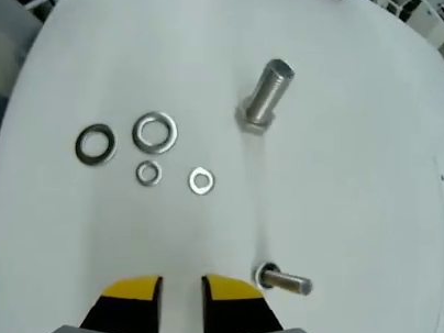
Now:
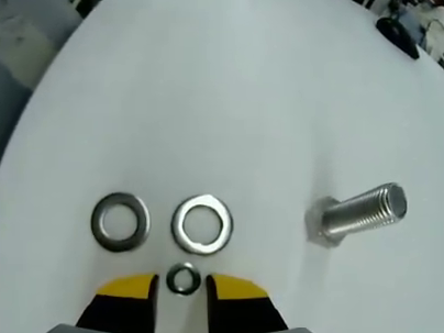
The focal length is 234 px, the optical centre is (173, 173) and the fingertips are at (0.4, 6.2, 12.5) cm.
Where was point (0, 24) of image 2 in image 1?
out of view
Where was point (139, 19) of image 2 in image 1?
[88, 14]
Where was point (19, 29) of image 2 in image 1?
out of view
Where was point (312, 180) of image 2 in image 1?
[238, 89]
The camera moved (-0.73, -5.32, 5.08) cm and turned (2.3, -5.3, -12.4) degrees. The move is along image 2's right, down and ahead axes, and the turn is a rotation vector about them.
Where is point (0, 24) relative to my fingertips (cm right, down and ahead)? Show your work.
Same point in image 1: out of view, so can't triangulate
Estimated depth ≈ 14.0 cm
Right of the camera ≈ -16.4 cm
Down from the camera ≈ -14.1 cm
From the fingertips = (right, down, depth) - fingertips = (-16.4, -14.1, 14.0) - (0.4, 6.2, 12.5) = (-16.8, -20.3, 1.5) cm
Between the fingers? no
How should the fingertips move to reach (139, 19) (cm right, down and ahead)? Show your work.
Same point in image 1: (88, 14)
Lens distortion: too large to triangulate
Estimated depth ≈ 19.5 cm
Right of the camera ≈ -3.4 cm
Down from the camera ≈ -15.4 cm
From the fingertips = (right, down, depth) - fingertips = (-3.4, -15.4, 19.5) - (0.4, 6.2, 12.5) = (-3.8, -21.6, 7.0) cm
Between the fingers? no
